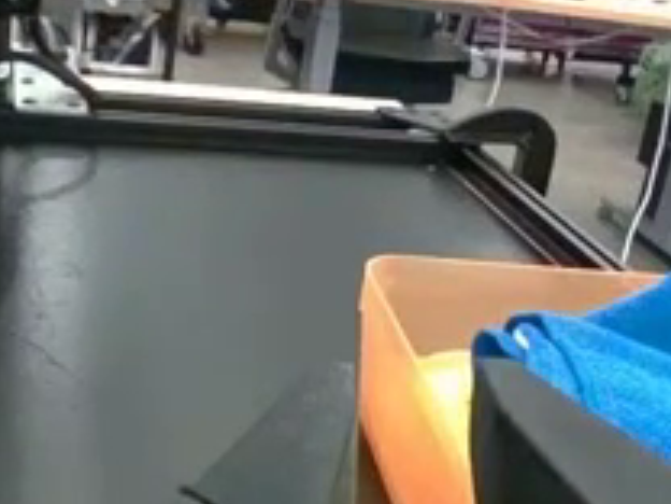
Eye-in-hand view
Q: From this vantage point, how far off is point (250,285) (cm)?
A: I'd estimate 54.5 cm.
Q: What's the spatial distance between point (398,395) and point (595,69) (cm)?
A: About 443.5 cm, straight-line.
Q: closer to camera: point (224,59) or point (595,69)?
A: Point (224,59) is nearer the lens.
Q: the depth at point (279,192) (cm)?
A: Around 67.7 cm.
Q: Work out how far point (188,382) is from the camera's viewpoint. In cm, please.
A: I'd estimate 45.3 cm.
